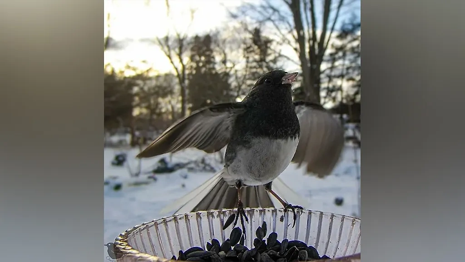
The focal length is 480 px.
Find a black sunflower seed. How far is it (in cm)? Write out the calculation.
Position in the image: (199, 254)
Endpoints: (185, 255), (214, 253)
Span in pixels = sqrt((214 - 185)**2 + (255 - 253)**2) = 29 px
Real span ~ 1.3 cm
Distance from the camera = focal length * real span / span in pixels = 480 * 1.3 / 29 = 21.5 cm
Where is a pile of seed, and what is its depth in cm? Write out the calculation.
Position in the image: (252, 254)
Endpoints: (171, 258), (328, 257)
Span in pixels = sqrt((328 - 171)**2 + (258 - 257)**2) = 157 px
Real span ~ 7.1 cm
Distance from the camera = focal length * real span / span in pixels = 480 * 7.1 / 157 = 21.7 cm
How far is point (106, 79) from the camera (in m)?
0.211
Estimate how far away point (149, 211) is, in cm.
21.3
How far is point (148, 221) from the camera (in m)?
0.213
